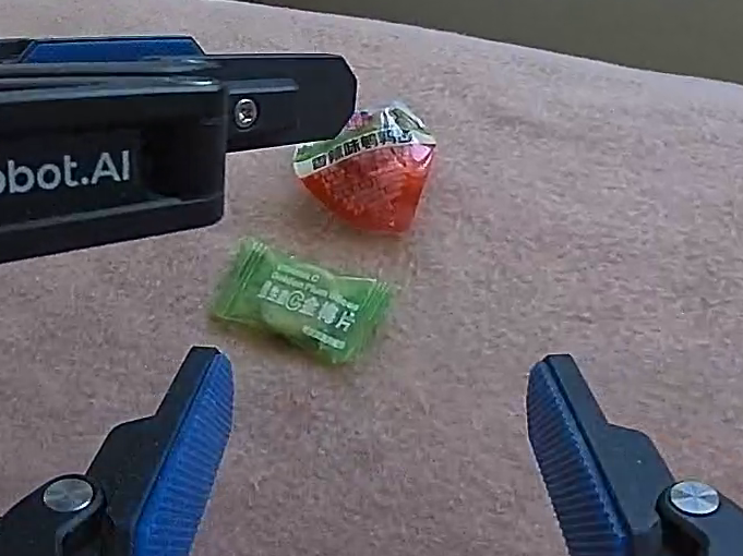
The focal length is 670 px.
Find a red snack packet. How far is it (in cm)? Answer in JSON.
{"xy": [370, 172], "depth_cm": 18.3}
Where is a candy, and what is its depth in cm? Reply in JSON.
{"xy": [301, 300], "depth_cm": 17.2}
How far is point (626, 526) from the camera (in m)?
0.071
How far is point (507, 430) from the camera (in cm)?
14.6
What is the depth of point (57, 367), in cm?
17.3
